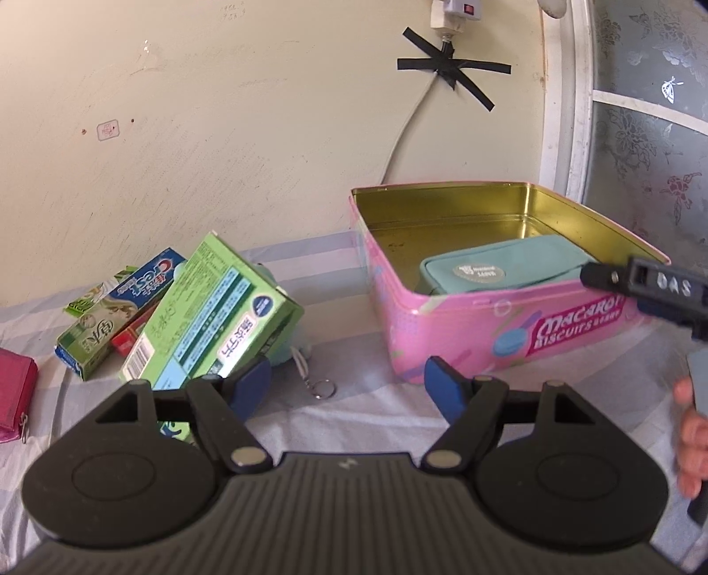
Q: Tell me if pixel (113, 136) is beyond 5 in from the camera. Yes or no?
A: Yes.
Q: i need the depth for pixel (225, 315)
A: Its depth is about 17.1 cm.
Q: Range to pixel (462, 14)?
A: Somewhere near 32.4 cm.
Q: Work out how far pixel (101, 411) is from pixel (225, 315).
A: ~10.7 cm
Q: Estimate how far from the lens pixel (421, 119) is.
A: Roughly 45.4 cm from the viewpoint.
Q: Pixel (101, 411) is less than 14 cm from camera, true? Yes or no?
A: Yes.
